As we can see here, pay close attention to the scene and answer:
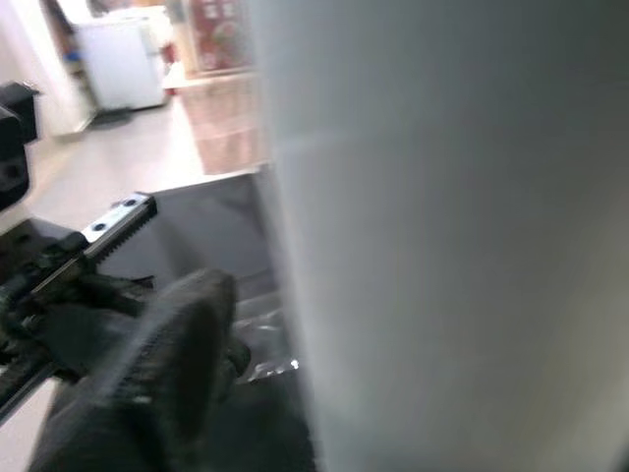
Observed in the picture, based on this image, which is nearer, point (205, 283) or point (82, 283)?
point (205, 283)

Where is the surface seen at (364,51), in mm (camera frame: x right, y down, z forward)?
(9, -33, 73)

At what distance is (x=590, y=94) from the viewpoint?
68 millimetres

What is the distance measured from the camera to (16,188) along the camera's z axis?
134 mm

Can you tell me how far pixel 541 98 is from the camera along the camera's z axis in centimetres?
6.9

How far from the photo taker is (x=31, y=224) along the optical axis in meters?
0.15

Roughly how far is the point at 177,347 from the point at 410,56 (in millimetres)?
66

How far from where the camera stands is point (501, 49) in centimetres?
6.8

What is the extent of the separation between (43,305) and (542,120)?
0.17m

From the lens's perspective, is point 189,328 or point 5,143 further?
point 5,143

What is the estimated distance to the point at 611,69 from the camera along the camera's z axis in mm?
66

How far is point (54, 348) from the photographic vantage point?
142 millimetres

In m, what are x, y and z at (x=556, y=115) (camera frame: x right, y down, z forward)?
(0.042, -0.020, 0.069)

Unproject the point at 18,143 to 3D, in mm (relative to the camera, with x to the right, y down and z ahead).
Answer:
(-100, -30, 134)

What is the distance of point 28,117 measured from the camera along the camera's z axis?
138 mm

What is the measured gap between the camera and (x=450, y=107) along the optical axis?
0.07m

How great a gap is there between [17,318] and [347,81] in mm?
139

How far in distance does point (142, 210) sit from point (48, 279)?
0.06m

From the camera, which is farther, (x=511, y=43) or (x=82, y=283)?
(x=82, y=283)

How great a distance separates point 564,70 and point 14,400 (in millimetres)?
180
